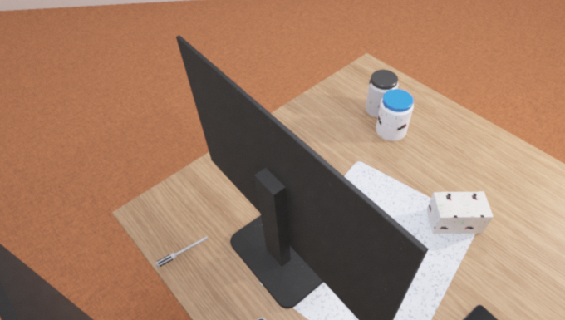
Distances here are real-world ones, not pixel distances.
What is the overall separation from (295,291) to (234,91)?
440mm

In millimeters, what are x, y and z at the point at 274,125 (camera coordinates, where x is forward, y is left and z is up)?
(576, 11, 50)

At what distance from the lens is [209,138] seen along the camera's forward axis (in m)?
0.894

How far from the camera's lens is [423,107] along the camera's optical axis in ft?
3.865

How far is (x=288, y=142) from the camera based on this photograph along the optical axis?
0.568m

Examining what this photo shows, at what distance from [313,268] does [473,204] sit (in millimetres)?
391

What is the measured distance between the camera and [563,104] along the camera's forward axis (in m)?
2.057

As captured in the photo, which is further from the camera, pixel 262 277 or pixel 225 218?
pixel 225 218

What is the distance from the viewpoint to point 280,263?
85.5cm

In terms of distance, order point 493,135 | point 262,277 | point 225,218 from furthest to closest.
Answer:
point 493,135 → point 225,218 → point 262,277

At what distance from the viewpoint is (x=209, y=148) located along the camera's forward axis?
0.939 meters

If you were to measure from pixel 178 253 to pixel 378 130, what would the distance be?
61.0cm

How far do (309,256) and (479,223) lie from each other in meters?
0.403

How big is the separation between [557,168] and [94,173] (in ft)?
6.008

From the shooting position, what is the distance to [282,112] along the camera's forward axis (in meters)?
1.191

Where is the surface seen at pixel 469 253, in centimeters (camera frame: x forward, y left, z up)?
(86.8, -41.9, -21.0)

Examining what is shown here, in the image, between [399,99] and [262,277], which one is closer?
[262,277]

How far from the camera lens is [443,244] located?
0.886 meters

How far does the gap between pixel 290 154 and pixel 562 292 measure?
2.222 ft

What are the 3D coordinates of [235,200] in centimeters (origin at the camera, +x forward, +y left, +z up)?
(99.4, 11.6, -10.1)

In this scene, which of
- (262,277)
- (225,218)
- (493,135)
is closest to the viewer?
(262,277)

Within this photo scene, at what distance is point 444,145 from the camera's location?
107.8 centimetres
